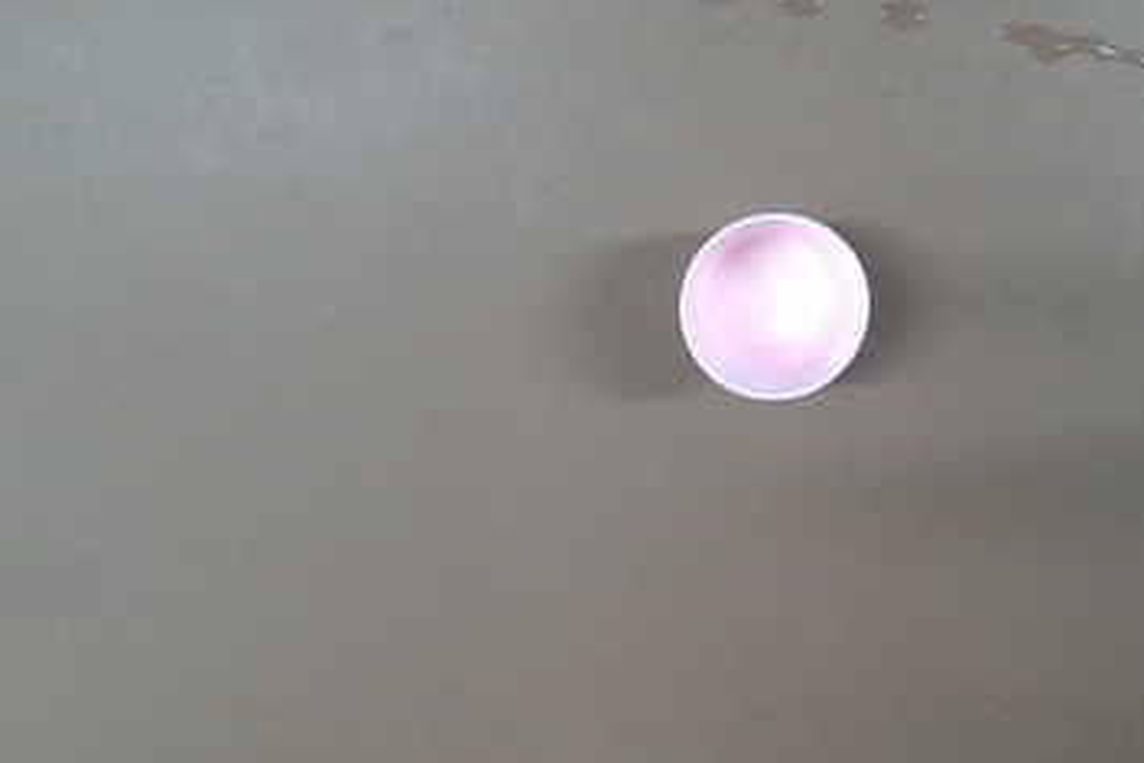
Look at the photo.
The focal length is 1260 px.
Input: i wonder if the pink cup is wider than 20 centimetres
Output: no
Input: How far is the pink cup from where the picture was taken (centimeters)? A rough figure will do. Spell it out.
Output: fifty-nine centimetres
